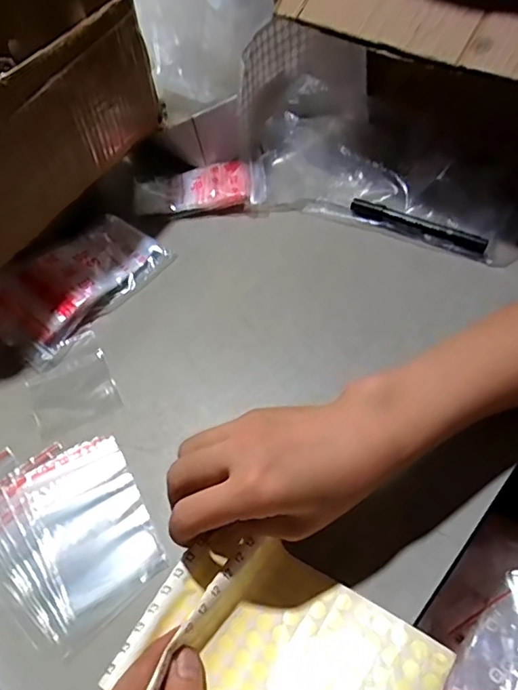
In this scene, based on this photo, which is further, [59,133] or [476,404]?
[59,133]

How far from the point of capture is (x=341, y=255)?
1.673 feet

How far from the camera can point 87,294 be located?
47.7cm

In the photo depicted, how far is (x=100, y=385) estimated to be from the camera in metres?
0.446

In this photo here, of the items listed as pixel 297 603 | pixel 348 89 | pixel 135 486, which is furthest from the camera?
pixel 348 89

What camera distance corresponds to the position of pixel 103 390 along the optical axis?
0.443m

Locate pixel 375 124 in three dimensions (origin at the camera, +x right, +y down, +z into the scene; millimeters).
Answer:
(133, -250, 593)

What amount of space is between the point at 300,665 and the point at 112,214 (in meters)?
0.451

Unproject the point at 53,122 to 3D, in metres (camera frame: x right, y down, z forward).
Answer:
(-0.163, -0.176, 0.413)

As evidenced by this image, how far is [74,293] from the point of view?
1.562 ft

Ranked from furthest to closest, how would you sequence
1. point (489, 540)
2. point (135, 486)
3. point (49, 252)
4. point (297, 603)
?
point (49, 252) → point (489, 540) → point (135, 486) → point (297, 603)

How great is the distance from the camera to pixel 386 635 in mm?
308

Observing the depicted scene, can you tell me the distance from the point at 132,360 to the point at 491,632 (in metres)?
0.372

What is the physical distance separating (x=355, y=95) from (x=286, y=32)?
0.333 ft

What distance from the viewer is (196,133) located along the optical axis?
54.7 centimetres

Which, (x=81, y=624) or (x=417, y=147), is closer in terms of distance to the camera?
(x=81, y=624)

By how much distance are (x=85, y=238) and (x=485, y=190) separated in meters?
0.399

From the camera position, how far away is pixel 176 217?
0.564 metres

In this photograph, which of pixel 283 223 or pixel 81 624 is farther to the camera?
pixel 283 223

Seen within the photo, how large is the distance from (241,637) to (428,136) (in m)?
0.468

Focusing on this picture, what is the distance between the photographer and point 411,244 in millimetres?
513

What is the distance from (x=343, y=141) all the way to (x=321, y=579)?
42.3 centimetres

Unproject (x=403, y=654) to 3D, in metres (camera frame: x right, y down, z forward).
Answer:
(0.083, 0.178, 0.300)
